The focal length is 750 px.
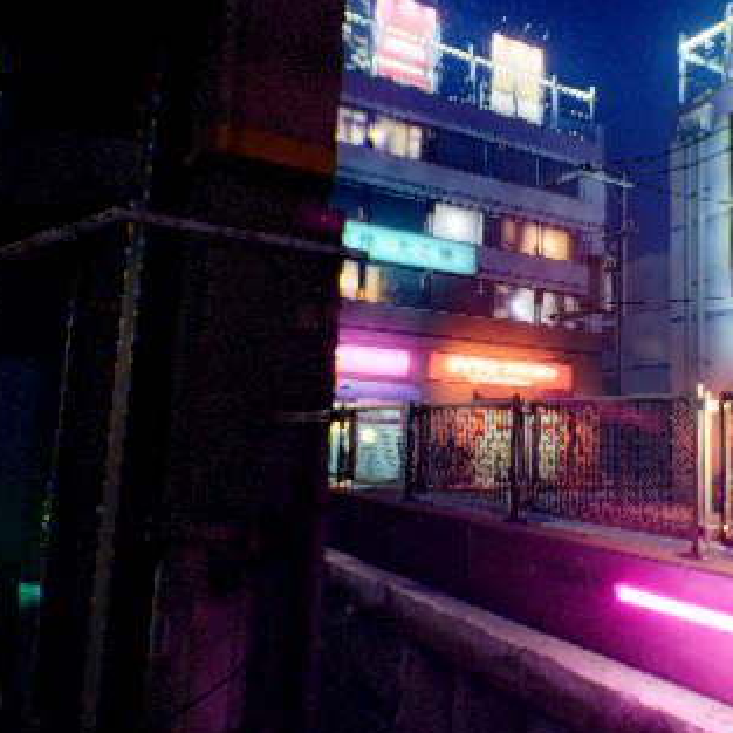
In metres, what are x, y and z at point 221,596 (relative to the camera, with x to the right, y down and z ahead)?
(-1.07, 1.78, 6.29)

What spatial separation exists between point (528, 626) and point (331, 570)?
12.6 ft

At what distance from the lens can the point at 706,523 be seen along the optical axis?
546 cm

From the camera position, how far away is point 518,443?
766 centimetres

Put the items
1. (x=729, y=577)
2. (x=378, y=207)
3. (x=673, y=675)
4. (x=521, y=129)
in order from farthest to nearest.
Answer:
1. (x=521, y=129)
2. (x=378, y=207)
3. (x=673, y=675)
4. (x=729, y=577)

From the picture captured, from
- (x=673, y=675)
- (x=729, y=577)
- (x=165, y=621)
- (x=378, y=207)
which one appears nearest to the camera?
(x=729, y=577)

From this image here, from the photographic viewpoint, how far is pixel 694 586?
16.1 ft

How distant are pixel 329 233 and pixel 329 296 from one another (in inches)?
23.7

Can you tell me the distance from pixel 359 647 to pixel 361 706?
645 mm

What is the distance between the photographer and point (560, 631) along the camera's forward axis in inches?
246

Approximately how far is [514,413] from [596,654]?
272 cm

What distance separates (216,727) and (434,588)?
265 cm

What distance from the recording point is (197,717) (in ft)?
20.3

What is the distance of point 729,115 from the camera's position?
19711 mm

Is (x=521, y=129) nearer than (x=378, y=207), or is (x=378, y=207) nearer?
(x=378, y=207)

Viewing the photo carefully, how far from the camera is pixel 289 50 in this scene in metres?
8.67

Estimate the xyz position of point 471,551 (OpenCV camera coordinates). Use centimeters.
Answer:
(112, 188, 769)

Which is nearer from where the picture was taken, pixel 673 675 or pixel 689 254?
pixel 673 675

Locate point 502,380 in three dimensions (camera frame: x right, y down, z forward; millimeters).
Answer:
(5806, 537, 30936)

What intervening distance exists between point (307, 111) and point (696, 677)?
697 centimetres

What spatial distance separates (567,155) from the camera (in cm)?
3284

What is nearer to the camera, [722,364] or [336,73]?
[336,73]

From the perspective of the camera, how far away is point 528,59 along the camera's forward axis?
113ft
